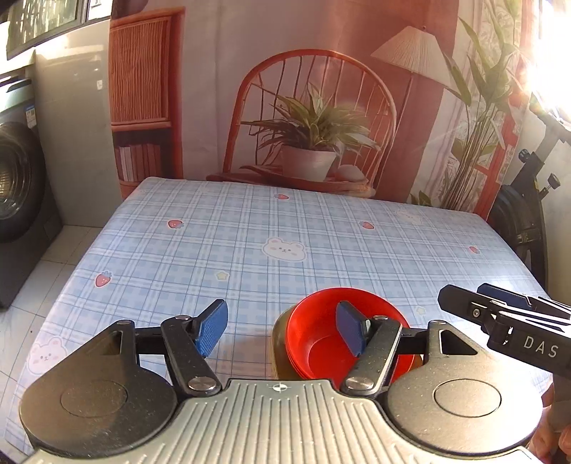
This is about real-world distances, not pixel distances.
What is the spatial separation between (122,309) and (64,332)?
3.54 inches

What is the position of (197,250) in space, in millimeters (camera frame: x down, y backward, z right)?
(14, -391, -125)

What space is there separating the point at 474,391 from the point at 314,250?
379mm

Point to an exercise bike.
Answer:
(528, 214)

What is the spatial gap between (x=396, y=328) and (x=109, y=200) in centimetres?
133.3

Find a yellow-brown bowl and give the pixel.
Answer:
(280,352)

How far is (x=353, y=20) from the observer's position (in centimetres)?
42.8

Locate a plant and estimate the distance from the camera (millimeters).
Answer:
[314, 143], 628 millimeters

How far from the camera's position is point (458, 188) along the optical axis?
713 mm

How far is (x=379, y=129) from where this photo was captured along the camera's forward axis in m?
0.61

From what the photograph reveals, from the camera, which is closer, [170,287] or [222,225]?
[170,287]

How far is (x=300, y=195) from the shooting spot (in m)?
0.57

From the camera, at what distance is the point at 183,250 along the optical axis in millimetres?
387

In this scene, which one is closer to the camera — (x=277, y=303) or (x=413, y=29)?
(x=277, y=303)

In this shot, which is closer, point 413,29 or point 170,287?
point 170,287

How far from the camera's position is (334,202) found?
567mm

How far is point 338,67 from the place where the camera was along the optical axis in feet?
1.66

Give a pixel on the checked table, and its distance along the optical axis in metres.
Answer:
(250, 257), 0.395 metres

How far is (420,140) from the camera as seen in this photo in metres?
0.63

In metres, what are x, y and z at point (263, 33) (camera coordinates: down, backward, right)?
(-0.454, -0.451, -0.037)

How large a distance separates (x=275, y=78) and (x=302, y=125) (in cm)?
13.4
